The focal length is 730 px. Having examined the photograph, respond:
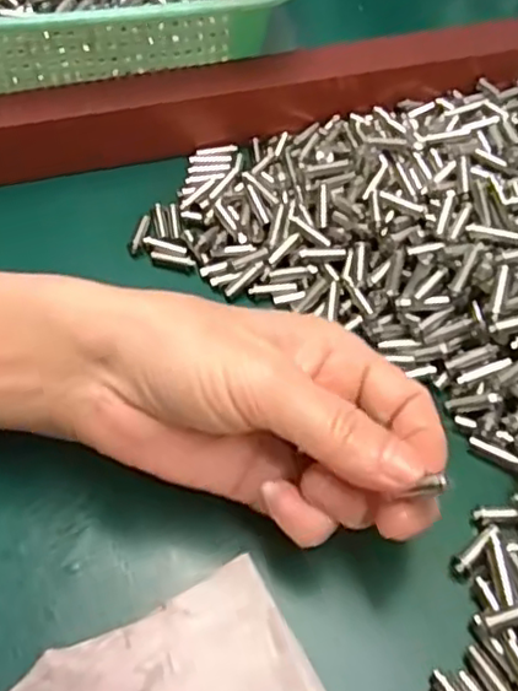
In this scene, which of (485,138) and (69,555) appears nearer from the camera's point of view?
(69,555)

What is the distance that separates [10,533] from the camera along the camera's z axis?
269 millimetres

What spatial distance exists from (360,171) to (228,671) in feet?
0.650

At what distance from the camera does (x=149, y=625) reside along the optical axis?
25.0 cm

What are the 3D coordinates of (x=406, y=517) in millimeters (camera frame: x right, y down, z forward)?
(42, 46, 223)

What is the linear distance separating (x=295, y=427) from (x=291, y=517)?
33 millimetres

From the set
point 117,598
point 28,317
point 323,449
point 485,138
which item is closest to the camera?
point 323,449

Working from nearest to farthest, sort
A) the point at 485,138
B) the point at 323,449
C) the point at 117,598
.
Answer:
the point at 323,449
the point at 117,598
the point at 485,138

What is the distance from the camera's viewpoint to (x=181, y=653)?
24.7cm

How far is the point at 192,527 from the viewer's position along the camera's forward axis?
0.905 feet

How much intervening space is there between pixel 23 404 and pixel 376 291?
0.148 meters

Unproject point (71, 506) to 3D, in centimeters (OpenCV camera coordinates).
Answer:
(-6.7, 5.4, 27.4)

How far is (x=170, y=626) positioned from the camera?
0.250 m

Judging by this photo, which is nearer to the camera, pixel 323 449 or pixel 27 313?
pixel 323 449

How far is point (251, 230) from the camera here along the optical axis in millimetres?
329

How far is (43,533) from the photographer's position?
10.60 inches

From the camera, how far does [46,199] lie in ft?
1.197

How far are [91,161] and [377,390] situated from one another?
0.200 m

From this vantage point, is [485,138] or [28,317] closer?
[28,317]

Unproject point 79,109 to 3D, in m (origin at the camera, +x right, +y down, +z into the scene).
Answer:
(-0.087, -0.113, 0.333)

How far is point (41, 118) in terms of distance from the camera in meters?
0.331
